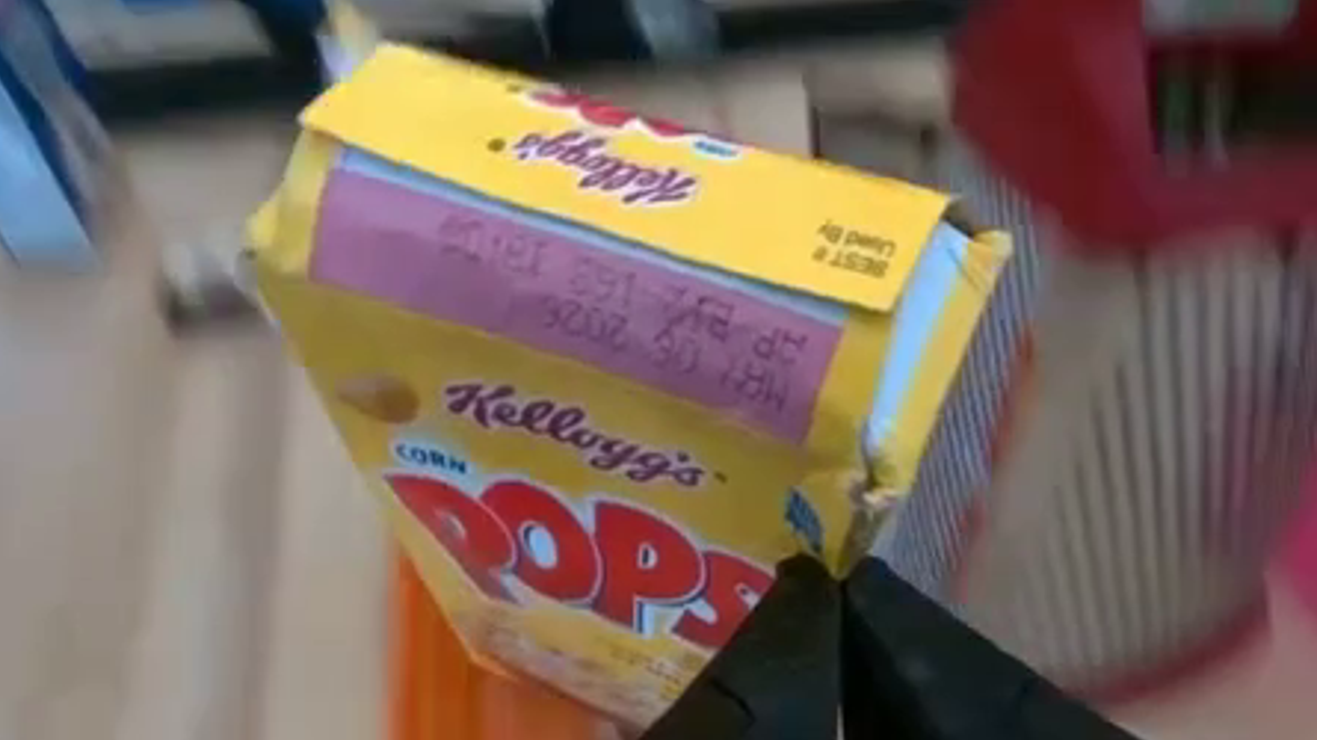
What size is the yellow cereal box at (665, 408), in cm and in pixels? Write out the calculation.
Actual size ≈ 8.0 cm
Edges: (251, 233), (892, 504)
Size in pixels = sqrt((892 - 251)^2 + (504 - 233)^2) = 696 px
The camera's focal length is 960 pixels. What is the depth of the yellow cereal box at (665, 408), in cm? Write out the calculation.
Distance = focal length * actual size / size in pixels = 960 * 8.0 / 696 = 11.0 cm
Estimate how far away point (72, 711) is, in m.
0.310
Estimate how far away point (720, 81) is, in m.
0.614
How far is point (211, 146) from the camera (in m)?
0.547
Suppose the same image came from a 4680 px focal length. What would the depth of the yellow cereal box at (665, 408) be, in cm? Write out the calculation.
Distance = focal length * actual size / size in pixels = 4680 * 8.0 / 696 = 53.8 cm
